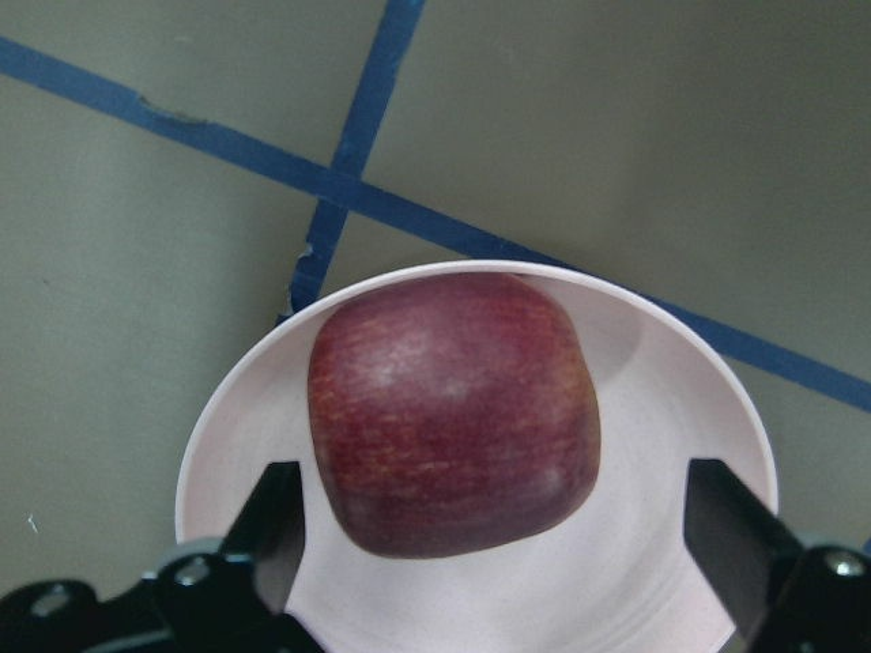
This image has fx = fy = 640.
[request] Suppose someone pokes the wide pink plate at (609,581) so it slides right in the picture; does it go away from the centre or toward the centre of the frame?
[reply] Away from the centre
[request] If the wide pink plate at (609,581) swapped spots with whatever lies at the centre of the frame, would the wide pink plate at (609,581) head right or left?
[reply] Left
